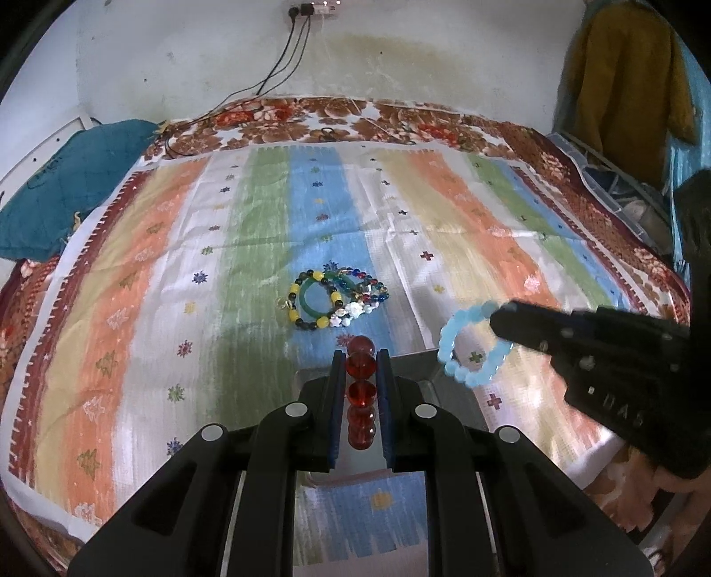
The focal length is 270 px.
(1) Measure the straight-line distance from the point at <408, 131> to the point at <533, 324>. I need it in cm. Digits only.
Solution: 84.9
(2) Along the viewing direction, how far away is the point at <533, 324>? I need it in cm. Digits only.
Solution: 11.7
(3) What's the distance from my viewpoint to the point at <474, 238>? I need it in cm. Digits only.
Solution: 45.4
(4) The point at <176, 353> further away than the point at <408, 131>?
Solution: no
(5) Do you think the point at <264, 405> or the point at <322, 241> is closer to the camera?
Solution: point at <264, 405>
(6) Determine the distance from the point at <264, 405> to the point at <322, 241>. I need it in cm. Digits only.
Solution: 25.4
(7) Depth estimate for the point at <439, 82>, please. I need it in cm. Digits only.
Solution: 79.5
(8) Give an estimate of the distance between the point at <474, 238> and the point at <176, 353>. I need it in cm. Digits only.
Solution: 49.0
